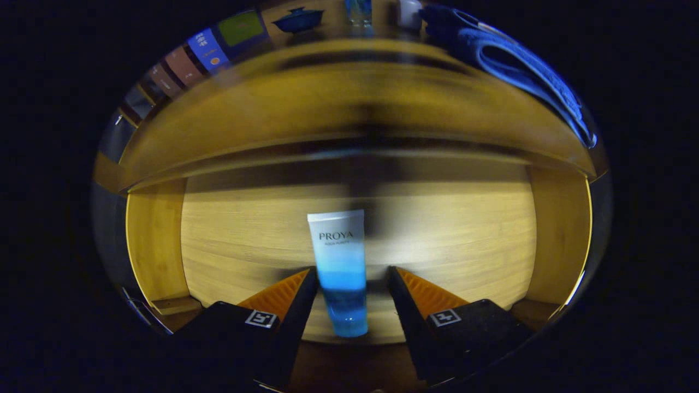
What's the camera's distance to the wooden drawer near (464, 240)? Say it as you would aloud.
Fourteen centimetres

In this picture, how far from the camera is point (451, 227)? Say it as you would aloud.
Fourteen centimetres

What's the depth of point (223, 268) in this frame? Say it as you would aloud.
Fourteen centimetres

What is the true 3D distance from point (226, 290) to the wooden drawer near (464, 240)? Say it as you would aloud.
Twenty-five centimetres

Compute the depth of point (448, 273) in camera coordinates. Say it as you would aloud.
Thirteen centimetres

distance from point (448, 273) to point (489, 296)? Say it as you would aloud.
Eight centimetres

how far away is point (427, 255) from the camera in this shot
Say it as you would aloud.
Fourteen centimetres

